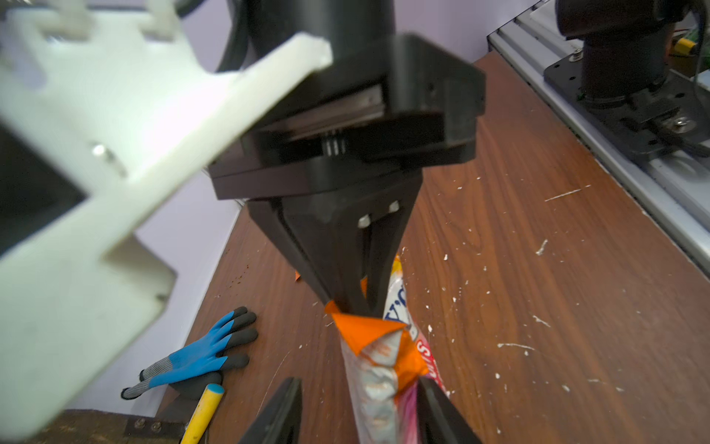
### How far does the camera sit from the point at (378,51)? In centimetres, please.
5.4

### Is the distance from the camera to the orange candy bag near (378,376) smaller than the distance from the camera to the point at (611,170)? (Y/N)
Y

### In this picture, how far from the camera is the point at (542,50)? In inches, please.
14.9

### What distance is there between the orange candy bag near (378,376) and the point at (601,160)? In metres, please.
0.312

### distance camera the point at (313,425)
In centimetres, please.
26.2

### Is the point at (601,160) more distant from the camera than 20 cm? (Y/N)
Y

